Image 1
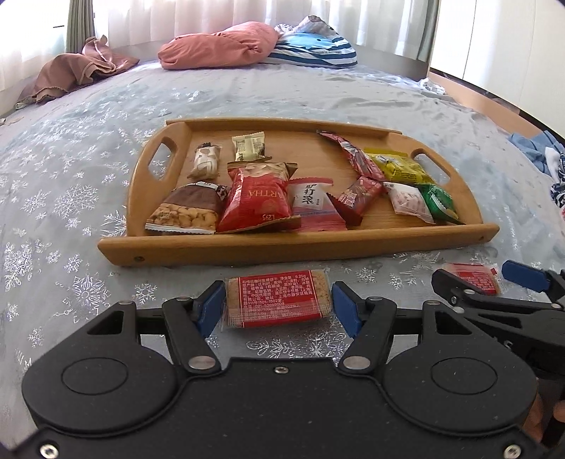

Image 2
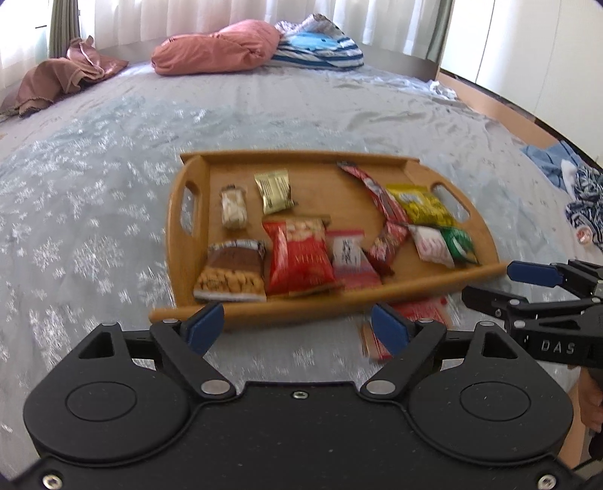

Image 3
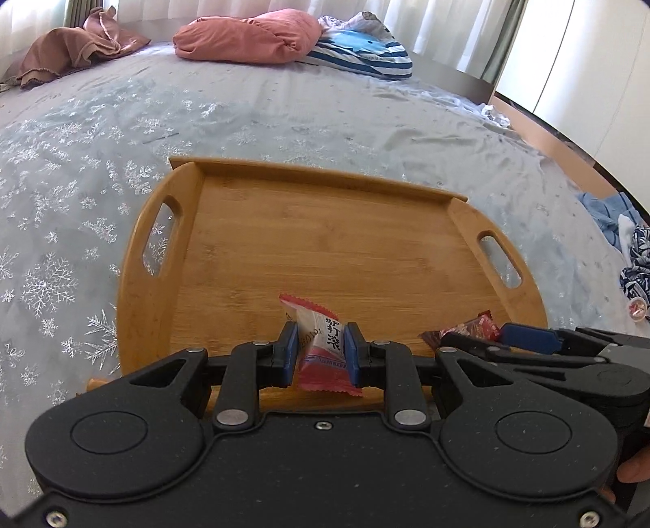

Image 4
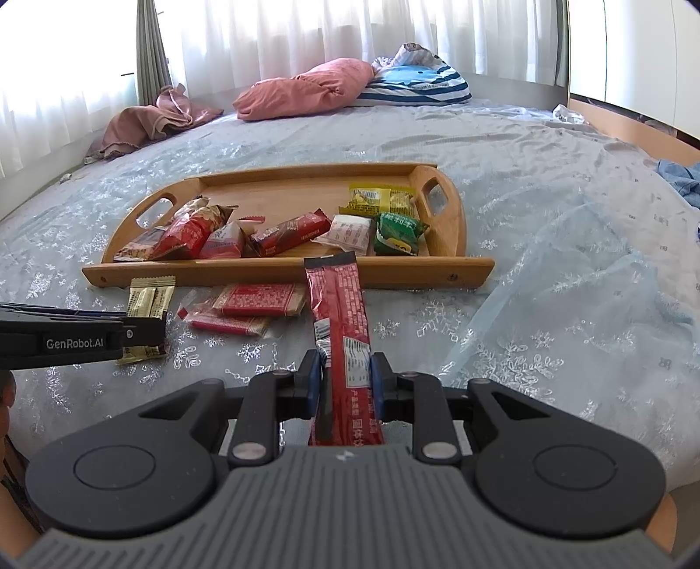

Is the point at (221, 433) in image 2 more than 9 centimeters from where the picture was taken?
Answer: Nope
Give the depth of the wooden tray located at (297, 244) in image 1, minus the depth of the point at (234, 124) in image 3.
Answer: -23.3 centimeters
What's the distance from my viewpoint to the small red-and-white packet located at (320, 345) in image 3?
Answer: 13.4 centimeters
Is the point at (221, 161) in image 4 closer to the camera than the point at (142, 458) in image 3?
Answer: Nope
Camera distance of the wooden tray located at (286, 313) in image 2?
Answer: 19.9 centimeters
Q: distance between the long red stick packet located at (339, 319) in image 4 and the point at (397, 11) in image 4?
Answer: 176.2 centimeters
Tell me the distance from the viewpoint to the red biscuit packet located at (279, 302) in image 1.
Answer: 14.4 centimeters
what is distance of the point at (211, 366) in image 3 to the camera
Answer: 9.0 centimeters
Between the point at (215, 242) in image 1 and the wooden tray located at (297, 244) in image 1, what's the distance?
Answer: 5.4 centimeters
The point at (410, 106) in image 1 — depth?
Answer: 68.7 centimeters
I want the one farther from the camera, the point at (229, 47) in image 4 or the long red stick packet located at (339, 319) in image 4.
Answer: The point at (229, 47) in image 4
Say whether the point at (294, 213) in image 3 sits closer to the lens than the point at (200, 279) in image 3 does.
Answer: Nope
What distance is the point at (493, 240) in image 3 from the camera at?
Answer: 33.2 centimeters
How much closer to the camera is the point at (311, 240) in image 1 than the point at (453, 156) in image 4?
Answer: 35.3 centimeters
